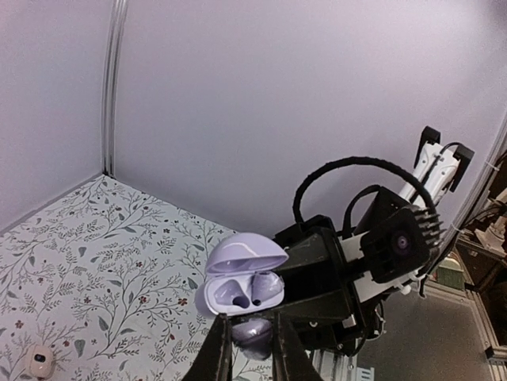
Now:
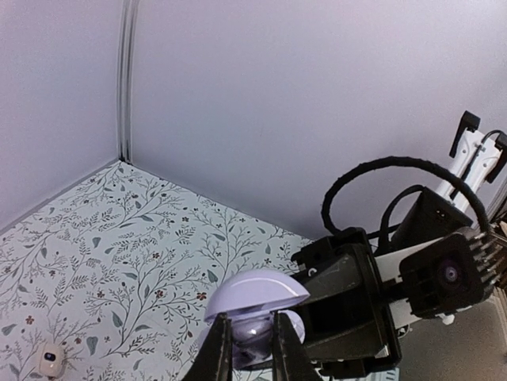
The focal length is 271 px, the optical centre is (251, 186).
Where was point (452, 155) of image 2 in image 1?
[415, 166]
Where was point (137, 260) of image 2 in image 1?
[121, 269]
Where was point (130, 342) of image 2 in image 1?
[116, 344]
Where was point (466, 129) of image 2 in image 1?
[426, 142]
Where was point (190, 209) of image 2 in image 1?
[171, 221]
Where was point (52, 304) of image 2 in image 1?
[41, 309]
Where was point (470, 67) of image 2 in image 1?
[436, 83]
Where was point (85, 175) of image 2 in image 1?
[70, 188]
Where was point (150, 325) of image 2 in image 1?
[134, 329]
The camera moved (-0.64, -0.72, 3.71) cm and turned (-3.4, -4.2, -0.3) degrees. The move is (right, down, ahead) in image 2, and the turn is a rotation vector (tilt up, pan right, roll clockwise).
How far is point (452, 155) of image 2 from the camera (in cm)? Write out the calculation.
In image 1: (415, 166)
Lens distortion: too large to triangulate
Depth ≈ 30.2 cm
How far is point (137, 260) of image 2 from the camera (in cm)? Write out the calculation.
In image 1: (121, 269)
Lens distortion: too large to triangulate
Depth ≈ 47.8 cm
